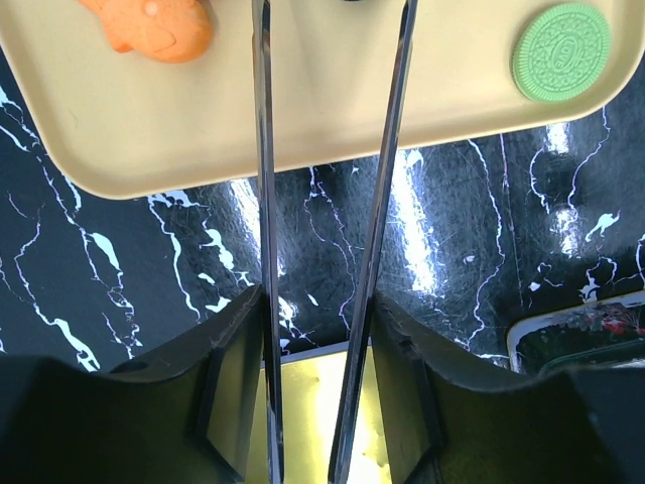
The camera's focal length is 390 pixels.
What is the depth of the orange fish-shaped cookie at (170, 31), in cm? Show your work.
True size ≈ 5.0 cm
Endpoints: (105, 31), (212, 31)
Size in pixels = 212 - 105 = 107 px
Distance = focal length · true size / size in pixels = 390 · 5.0 / 107 = 18.2 cm
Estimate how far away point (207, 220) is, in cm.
23.7
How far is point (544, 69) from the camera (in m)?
0.196
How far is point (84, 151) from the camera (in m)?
0.217
